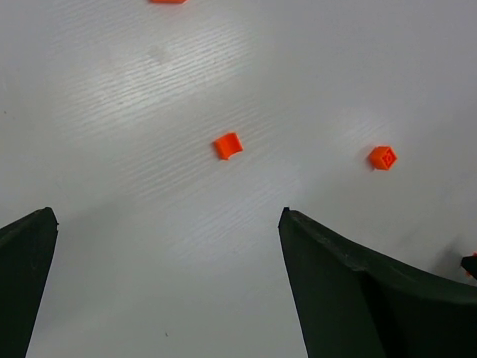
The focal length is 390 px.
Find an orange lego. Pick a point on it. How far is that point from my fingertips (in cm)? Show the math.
Where the fingertips would meet: at (165, 220), depth ≈ 14.9 cm
Orange lego: at (383, 156), depth ≈ 35.3 cm
Ahead = object depth - fingertip depth = 35.3 - 14.9 = 20.4 cm
Right of the fingertips ≈ 18.8 cm
Down from the fingertips ≈ -3.2 cm
Total distance = sqrt(ahead^2 + right^2 + down^2) = sqrt(20.4^2 + 18.8^2 + (-3.2)^2) = 27.9 cm
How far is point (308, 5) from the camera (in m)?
0.320
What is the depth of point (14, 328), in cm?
11.4
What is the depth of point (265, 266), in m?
0.325
